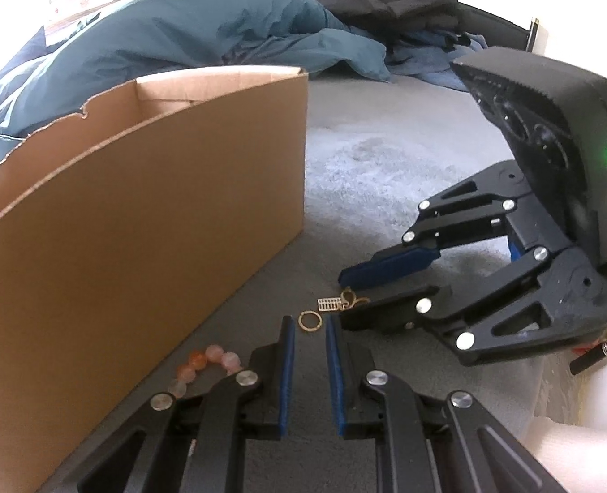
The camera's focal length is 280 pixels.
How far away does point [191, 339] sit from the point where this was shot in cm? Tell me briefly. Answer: Roughly 13.1 centimeters from the viewpoint.
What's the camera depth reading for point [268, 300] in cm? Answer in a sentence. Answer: I'd say 15.2 centimeters.
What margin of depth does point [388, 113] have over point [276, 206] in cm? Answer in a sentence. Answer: My estimate is 27.3 centimeters.
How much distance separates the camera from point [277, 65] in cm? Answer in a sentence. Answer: Its depth is about 59.9 centimeters.
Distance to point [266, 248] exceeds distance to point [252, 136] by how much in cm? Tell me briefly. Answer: By about 5.4 centimeters.
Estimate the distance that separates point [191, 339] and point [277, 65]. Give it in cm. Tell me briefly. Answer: About 69.7 centimeters.
